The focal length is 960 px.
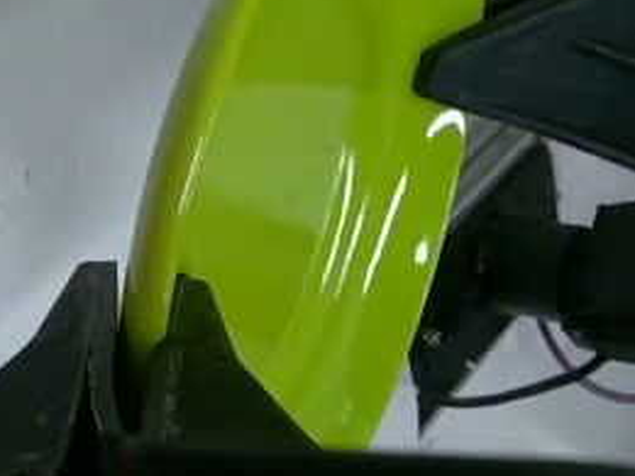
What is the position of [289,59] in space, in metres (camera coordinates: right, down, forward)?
(-0.006, -0.036, 0.196)

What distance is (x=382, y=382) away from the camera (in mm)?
237

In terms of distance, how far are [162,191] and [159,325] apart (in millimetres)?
16

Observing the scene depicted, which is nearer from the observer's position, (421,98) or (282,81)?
(282,81)

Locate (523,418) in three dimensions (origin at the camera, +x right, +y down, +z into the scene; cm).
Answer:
(15.4, 13.6, 76.2)

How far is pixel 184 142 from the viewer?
11.7cm

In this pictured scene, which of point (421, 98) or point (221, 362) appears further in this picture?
point (421, 98)

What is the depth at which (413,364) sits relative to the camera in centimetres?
59.3

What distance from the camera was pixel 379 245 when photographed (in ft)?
0.788

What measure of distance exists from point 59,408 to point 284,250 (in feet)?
0.419

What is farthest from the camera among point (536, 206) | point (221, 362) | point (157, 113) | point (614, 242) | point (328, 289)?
point (536, 206)

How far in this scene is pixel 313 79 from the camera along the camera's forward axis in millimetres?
206

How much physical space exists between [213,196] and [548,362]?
25.10 inches

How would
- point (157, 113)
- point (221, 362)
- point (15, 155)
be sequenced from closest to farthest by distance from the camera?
point (221, 362)
point (15, 155)
point (157, 113)

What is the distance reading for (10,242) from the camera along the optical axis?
353 millimetres

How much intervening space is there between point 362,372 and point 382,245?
31 mm

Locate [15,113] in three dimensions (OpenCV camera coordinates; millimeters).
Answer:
(-112, -46, 345)

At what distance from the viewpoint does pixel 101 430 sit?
9.2 cm

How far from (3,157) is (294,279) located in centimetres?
17.0

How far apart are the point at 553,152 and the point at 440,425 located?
221mm

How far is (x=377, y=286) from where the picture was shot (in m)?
0.240

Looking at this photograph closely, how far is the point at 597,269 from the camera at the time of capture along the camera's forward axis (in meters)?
0.568

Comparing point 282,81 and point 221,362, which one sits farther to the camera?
point 282,81
